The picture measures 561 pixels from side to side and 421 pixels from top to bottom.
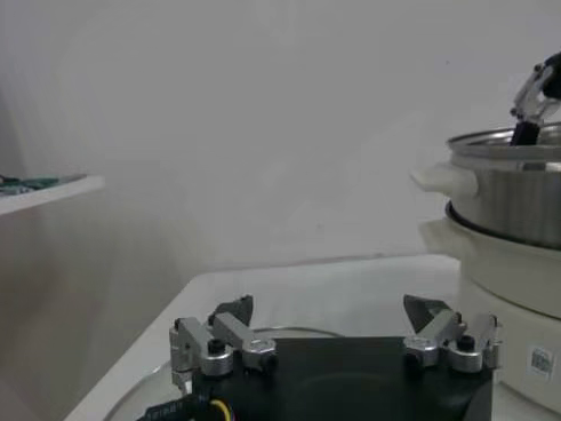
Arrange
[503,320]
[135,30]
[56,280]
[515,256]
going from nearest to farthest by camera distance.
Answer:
[515,256]
[503,320]
[135,30]
[56,280]

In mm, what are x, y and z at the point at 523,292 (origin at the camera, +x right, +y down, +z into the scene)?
(194, 65, 283)

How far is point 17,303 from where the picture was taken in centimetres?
84.5

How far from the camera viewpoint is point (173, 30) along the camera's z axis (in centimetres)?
66.6

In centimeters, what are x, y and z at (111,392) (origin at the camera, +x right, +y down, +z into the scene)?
(-18.2, 19.7, 41.6)

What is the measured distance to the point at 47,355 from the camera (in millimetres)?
862

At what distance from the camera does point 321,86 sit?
2.102 ft

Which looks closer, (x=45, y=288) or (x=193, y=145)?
(x=193, y=145)

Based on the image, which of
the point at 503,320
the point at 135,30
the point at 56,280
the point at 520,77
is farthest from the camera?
the point at 56,280

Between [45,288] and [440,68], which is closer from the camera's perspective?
[440,68]

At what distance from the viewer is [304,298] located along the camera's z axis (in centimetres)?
56.9

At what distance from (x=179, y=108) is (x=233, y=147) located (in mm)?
119

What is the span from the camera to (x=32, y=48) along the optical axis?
2.358ft

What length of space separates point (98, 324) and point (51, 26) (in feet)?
1.91

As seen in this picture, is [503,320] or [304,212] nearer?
[503,320]

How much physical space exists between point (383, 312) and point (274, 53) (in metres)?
0.46

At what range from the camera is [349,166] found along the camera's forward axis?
26.05 inches

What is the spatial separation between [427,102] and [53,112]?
0.69 meters

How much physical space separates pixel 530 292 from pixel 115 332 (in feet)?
2.60

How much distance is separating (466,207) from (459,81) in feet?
1.20

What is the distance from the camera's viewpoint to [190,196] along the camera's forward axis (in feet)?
2.38

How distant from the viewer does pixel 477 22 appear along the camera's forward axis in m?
0.57

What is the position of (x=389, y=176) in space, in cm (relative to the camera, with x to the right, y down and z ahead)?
(19.3, -6.0, 65.3)
